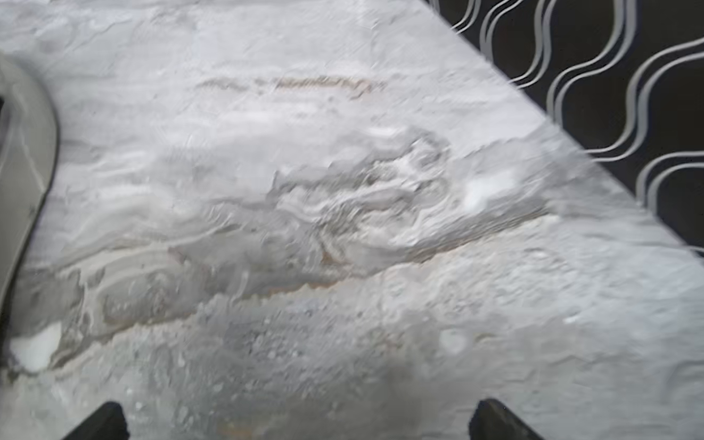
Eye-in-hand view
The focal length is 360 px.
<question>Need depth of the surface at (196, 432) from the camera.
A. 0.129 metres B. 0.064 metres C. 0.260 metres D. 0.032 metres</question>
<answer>A.</answer>
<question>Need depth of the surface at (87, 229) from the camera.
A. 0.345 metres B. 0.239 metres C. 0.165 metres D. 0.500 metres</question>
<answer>C.</answer>
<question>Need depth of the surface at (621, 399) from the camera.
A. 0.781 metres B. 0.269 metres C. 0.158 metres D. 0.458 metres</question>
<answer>C.</answer>
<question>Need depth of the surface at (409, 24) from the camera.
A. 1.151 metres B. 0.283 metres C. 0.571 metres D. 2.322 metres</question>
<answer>B.</answer>
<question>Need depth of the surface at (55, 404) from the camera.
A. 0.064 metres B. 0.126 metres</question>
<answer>B.</answer>
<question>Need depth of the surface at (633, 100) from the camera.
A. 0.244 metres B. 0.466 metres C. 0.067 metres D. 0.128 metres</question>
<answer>A.</answer>
